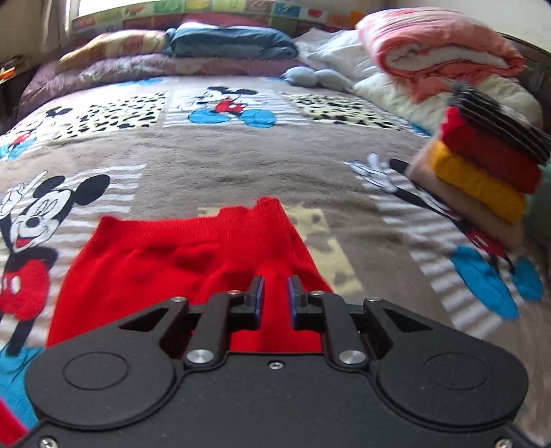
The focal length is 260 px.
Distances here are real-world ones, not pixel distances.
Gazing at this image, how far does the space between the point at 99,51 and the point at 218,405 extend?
132.4 centimetres

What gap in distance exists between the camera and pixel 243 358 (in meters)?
0.062

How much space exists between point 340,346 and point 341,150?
0.412 meters

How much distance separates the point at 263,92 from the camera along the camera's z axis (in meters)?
0.695

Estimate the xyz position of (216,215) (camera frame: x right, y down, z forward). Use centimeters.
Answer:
(-6.2, -0.6, 25.9)

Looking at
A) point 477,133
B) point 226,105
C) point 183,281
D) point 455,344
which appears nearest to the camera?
point 455,344

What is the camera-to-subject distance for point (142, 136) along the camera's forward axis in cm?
39.7

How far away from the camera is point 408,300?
0.212 meters

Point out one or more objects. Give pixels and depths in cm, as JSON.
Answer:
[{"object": "red sweater", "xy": [193, 255], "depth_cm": 21.2}, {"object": "Mickey Mouse blanket", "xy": [240, 165], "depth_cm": 34.5}]

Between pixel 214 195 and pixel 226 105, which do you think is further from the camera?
pixel 226 105

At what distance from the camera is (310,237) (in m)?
0.263

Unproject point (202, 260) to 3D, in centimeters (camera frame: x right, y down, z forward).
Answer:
(-6.3, 3.3, 21.0)

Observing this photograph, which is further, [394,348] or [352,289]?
[352,289]

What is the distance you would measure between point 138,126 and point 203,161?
0.716ft

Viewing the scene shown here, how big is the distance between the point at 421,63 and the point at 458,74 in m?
0.126

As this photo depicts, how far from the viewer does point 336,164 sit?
384 millimetres

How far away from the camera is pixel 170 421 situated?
38 millimetres

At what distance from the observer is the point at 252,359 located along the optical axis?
62 mm
